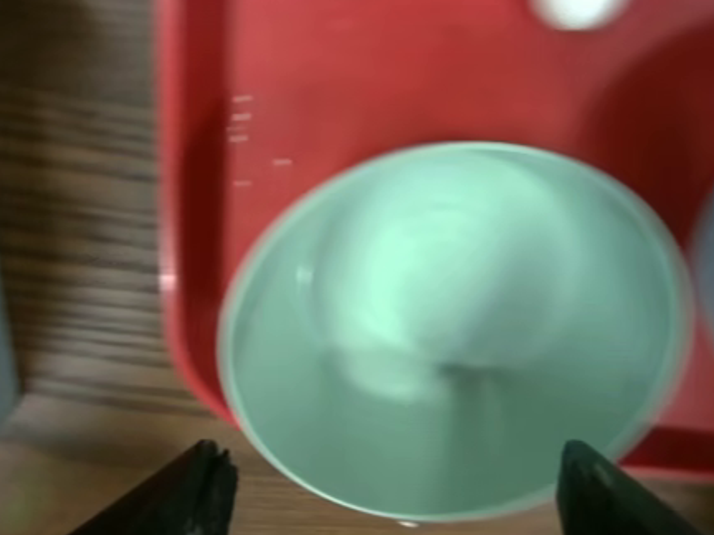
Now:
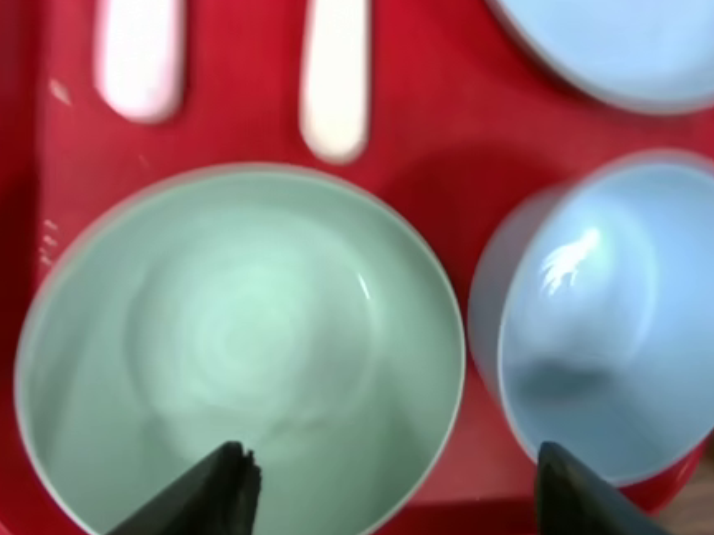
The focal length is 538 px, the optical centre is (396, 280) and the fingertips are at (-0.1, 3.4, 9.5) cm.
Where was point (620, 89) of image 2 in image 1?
out of view
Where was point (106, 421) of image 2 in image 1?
[287, 349]
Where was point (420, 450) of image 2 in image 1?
[614, 407]
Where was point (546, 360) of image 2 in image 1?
out of view
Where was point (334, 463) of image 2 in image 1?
[505, 408]
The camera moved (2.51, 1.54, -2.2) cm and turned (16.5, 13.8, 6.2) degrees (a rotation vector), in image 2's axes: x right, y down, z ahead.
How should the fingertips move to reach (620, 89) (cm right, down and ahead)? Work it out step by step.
In image 1: out of view, so can't triangulate
Depth ~ 20.4 cm
Right of the camera = (x - centre x) * depth / focal length = (620 - 396) * 20.4 / 538 = 8.5 cm
Down from the camera = (y - centre y) * depth / focal length = (89 - 280) * 20.4 / 538 = -7.2 cm
Offset = (right, down, depth) - fingertips = (8.5, -7.2, 20.4) - (-0.1, 3.4, 9.5) = (8.6, -10.6, 10.9) cm
Between the fingers? no
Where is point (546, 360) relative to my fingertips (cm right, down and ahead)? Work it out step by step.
In image 1: out of view, so can't triangulate
Depth ~ 22.6 cm
Right of the camera = (x - centre x) * depth / focal length = (546 - 396) * 22.6 / 538 = 6.3 cm
Down from the camera = (y - centre y) * depth / focal length = (360 - 280) * 22.6 / 538 = 3.4 cm
Offset = (right, down, depth) - fingertips = (6.3, 3.4, 22.6) - (-0.1, 3.4, 9.5) = (6.4, 0.0, 13.1) cm
Between the fingers? no
